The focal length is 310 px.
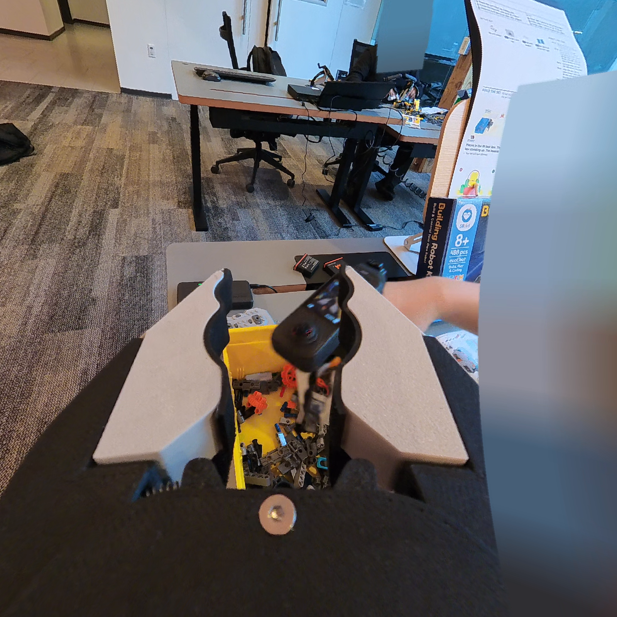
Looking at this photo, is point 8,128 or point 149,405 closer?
point 149,405

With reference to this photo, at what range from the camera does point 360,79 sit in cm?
233.3

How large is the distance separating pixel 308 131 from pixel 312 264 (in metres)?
1.288

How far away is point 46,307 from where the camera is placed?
1274mm

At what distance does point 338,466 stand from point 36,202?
2.318 m

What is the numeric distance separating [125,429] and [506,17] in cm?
81.5

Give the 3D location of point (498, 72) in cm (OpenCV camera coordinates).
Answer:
(32.1, -40.3, 53.8)

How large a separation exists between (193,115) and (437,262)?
5.537 feet

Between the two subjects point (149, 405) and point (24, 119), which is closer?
point (149, 405)

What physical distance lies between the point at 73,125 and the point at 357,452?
3678 millimetres

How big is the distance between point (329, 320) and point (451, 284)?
185 millimetres

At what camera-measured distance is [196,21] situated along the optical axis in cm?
325.6

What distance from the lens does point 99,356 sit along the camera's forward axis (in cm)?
117.9

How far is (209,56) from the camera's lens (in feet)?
11.514

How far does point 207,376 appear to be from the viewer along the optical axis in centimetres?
7.9

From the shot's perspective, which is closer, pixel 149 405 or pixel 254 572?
pixel 254 572

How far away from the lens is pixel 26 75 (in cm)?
322.2

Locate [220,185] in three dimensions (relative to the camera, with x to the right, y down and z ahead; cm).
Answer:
(-70.1, -98.0, 237.1)

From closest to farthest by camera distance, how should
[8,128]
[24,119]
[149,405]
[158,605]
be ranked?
[158,605] < [149,405] < [8,128] < [24,119]

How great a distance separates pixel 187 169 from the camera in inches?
95.77

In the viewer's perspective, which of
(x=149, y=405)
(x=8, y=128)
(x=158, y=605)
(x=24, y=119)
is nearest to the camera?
(x=158, y=605)

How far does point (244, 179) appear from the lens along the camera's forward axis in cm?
252.4

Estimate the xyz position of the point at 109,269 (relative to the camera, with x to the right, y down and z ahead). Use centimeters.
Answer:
(-101.3, -20.0, 150.7)
